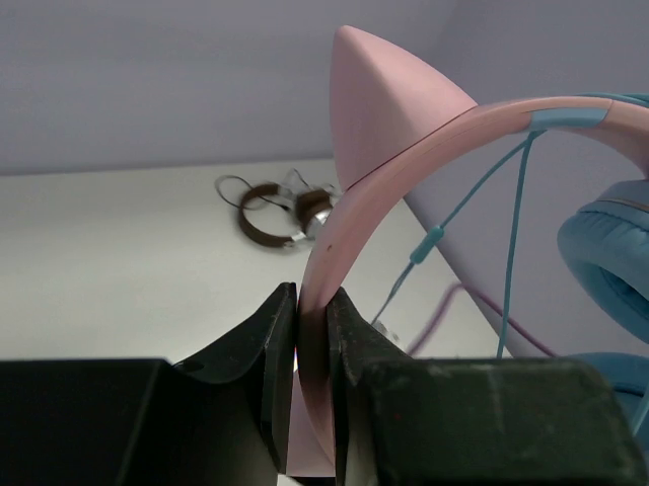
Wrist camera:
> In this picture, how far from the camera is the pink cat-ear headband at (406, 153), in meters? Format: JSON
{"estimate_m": 0.110}
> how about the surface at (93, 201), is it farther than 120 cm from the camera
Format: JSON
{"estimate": false}
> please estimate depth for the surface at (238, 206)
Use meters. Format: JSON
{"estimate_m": 0.801}
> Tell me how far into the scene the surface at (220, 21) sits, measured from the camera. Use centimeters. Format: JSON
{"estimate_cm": 62.8}
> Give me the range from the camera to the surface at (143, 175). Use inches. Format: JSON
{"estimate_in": 30.2}
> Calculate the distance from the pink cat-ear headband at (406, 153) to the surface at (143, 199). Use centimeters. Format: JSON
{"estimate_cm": 72.2}
